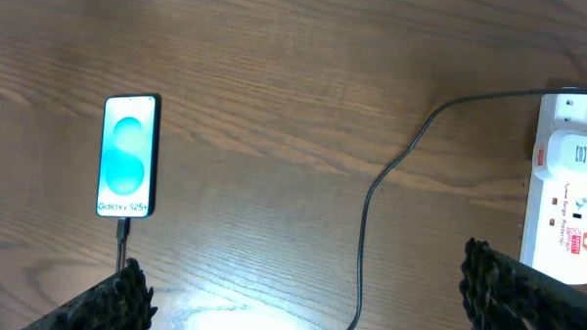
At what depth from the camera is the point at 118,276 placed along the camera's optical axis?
0.272ft

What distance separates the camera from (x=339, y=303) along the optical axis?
14.22 inches

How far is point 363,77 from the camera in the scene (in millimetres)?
391

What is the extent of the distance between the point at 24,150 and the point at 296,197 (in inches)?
14.98

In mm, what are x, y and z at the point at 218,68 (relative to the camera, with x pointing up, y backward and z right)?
(126, -414, -97)

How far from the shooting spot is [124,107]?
16.35 inches

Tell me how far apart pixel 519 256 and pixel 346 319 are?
0.671 ft

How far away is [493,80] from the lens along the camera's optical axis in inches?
14.67

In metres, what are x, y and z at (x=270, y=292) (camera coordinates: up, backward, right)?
(-0.150, -0.372, -0.027)

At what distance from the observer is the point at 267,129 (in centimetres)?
39.6

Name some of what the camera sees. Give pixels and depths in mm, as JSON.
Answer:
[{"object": "socket", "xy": [571, 205], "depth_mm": 323}]

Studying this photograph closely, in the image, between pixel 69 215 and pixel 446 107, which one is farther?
pixel 69 215

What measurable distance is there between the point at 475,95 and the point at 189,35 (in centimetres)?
37.0

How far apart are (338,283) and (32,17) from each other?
1.842ft

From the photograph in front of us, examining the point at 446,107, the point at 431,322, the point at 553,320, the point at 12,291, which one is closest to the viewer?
the point at 553,320

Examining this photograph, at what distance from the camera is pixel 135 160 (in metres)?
0.404

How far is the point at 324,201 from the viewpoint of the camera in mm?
377

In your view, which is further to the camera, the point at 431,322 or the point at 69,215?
the point at 69,215
